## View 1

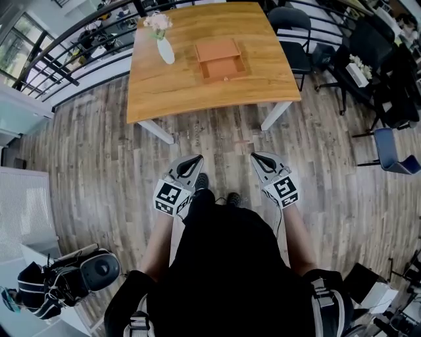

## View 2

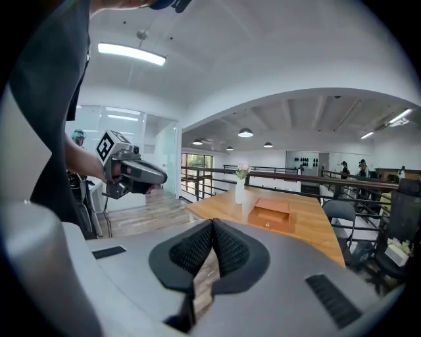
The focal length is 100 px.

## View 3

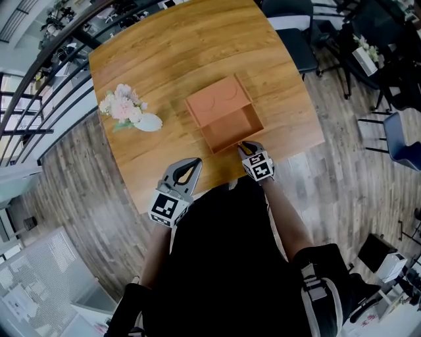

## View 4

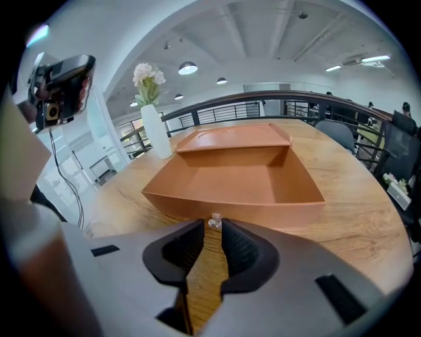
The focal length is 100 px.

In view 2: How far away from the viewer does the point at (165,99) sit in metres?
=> Approximately 2.55 m
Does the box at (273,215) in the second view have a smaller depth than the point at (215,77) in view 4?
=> Yes
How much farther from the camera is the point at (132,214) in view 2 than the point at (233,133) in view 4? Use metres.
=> 1.62 m
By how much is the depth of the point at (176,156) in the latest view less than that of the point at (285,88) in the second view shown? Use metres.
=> 0.85 m
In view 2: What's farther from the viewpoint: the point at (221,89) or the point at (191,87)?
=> The point at (191,87)
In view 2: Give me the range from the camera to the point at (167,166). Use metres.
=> Approximately 3.28 m
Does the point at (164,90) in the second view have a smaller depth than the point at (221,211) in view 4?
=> No
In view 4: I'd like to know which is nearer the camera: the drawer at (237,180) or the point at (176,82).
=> The drawer at (237,180)
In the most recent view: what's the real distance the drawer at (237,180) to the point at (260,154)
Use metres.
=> Approximately 0.07 m
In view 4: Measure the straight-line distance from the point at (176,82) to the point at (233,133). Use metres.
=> Approximately 6.46 m
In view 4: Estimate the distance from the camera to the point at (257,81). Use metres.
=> Approximately 4.32 m
